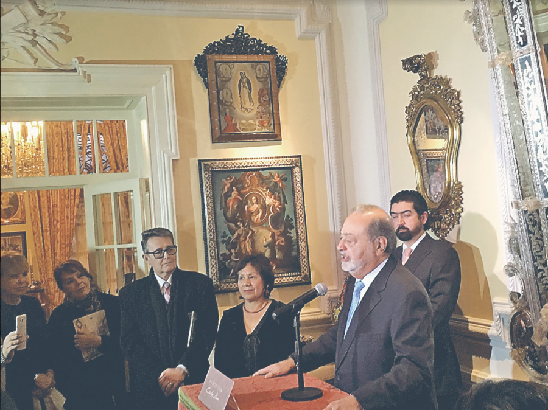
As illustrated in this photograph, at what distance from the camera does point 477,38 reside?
360 centimetres

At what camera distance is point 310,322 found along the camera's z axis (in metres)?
4.86

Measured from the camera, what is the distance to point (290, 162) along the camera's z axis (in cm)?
495

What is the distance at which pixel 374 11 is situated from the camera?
471 centimetres

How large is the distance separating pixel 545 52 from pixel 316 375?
2947 millimetres

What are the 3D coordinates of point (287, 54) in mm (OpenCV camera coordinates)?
(112, -1232, 5023)

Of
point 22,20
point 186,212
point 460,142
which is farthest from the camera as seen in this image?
point 186,212

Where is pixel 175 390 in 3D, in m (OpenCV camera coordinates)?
(-0.60, 1.14, 3.75)

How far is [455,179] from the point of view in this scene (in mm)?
3932

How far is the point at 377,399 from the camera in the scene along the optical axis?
2.27 m

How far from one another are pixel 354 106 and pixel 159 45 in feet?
5.36

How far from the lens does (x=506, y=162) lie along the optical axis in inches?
129

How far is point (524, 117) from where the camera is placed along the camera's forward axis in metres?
3.15

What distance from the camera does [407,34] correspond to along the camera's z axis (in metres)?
4.40

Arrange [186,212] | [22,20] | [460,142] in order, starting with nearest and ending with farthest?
1. [22,20]
2. [460,142]
3. [186,212]

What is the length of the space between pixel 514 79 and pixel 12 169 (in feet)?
9.73

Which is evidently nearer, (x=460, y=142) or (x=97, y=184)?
(x=460, y=142)

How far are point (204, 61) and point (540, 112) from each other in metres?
2.60

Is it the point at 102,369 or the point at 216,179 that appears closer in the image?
the point at 102,369

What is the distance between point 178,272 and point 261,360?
2.87 ft

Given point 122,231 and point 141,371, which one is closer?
point 141,371

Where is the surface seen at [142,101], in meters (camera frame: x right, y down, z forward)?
(-1.01, -0.80, 4.73)

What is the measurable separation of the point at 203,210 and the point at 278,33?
1.58 metres
